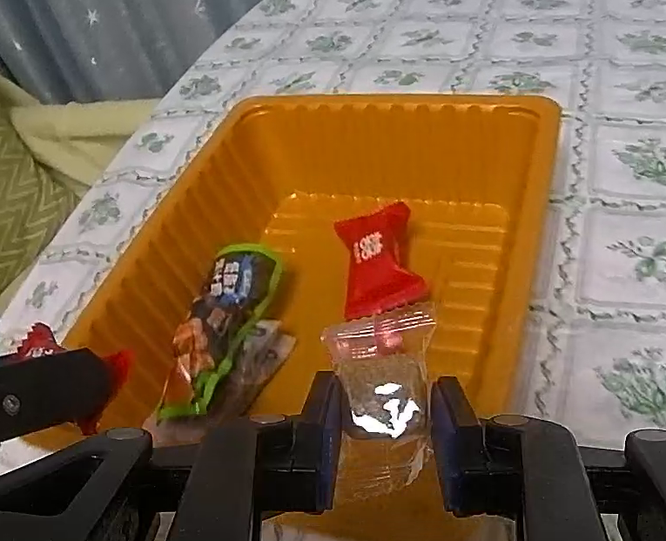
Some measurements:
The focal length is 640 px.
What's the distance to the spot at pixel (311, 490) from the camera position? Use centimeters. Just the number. 9.3
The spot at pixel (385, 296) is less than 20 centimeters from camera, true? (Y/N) N.
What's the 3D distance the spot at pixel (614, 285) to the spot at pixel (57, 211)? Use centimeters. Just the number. 105.5
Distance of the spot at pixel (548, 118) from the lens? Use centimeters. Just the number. 34.8
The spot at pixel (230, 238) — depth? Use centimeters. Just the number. 40.7
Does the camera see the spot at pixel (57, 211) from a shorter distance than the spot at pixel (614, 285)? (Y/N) N.
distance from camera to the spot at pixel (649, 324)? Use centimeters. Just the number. 30.8
